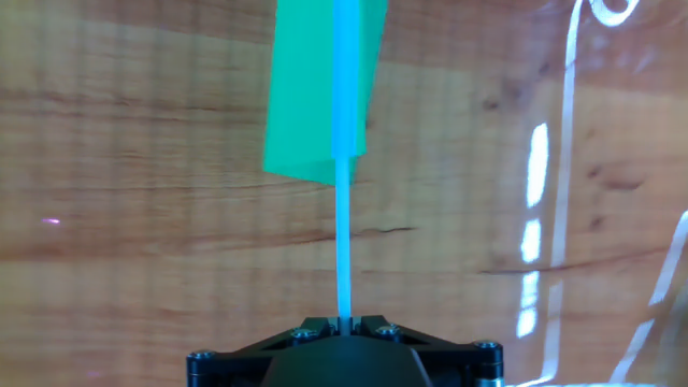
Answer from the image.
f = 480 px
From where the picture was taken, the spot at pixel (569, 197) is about 69.2 centimetres away.
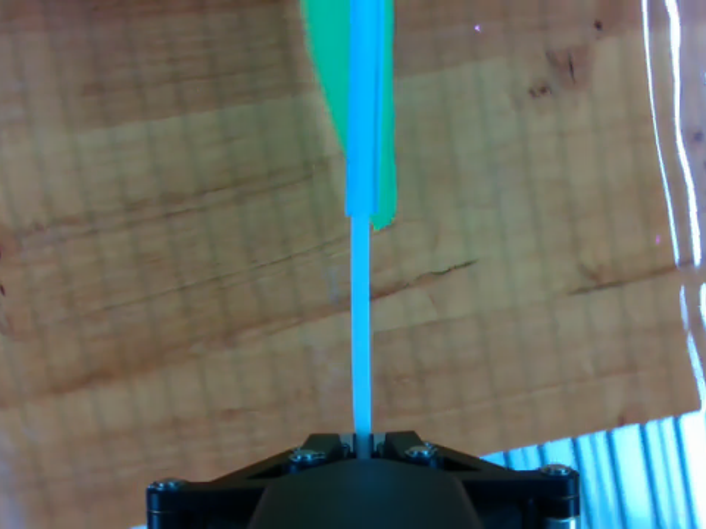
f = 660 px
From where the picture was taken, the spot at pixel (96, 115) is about 71.9 centimetres away.
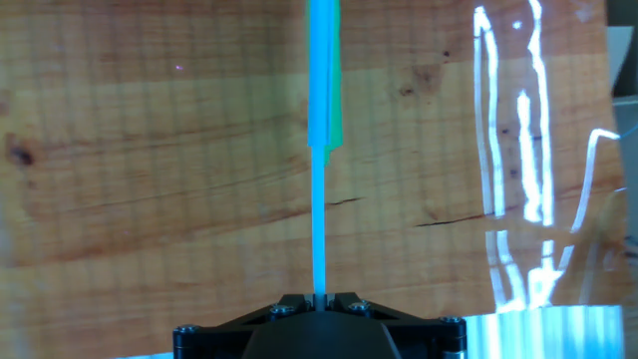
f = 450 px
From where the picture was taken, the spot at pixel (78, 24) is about 70.4 centimetres away.
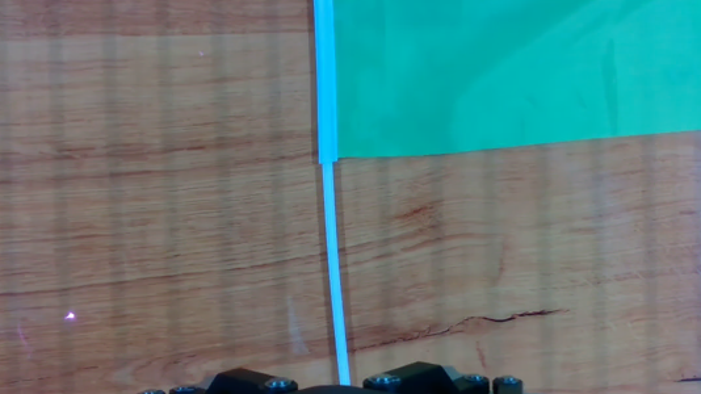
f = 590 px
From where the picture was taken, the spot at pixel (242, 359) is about 44.0 centimetres away.
